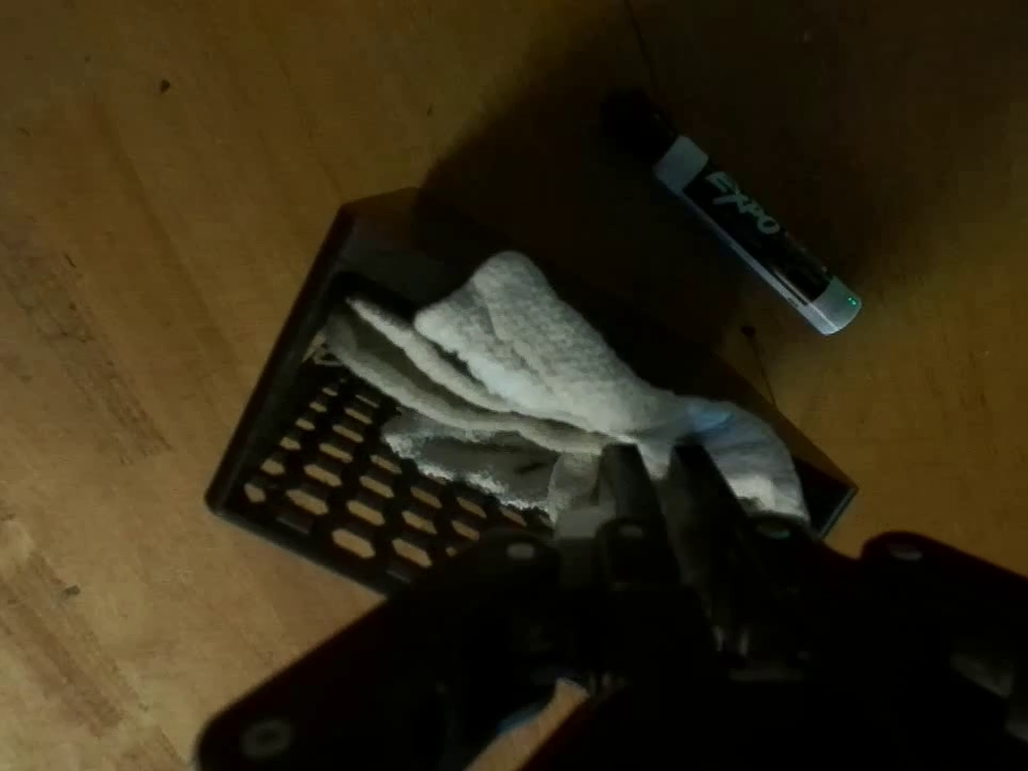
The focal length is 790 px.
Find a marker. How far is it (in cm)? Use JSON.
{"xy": [753, 233], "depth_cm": 28.2}
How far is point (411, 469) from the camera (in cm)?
25.5
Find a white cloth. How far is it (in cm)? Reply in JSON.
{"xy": [515, 387], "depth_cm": 17.0}
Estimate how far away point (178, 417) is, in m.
0.318
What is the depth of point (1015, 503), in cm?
33.0
